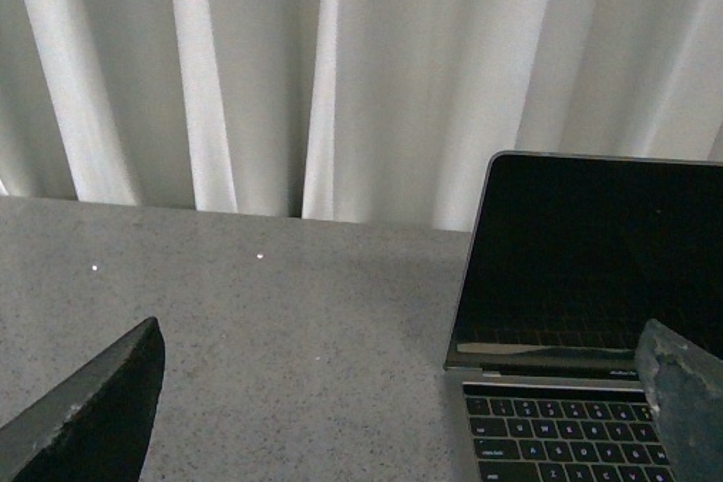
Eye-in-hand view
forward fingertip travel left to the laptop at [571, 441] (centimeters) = 20.2
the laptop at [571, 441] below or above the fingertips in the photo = below
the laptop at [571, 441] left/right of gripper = right
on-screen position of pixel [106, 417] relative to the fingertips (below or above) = below
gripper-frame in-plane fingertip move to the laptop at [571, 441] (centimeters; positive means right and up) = (16.1, -28.0)
